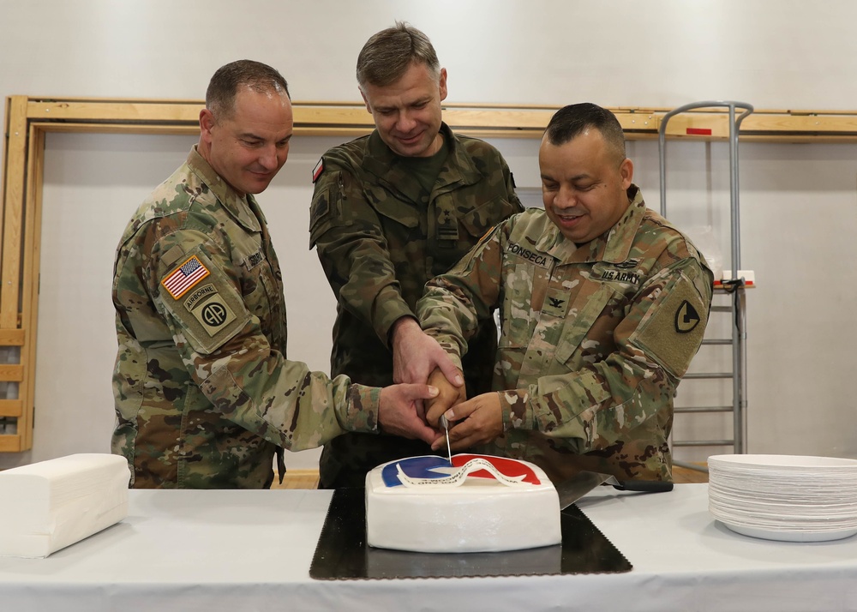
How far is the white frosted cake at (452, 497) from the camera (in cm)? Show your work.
Edge pixels: (365, 503), (559, 503)
Real size ~ 29.6 cm
Apparent size = 559 - 365 = 194 px
Focal length ~ 740 px
Depth = focal length * real size / apparent size = 740 * 29.6 / 194 = 112.9 cm
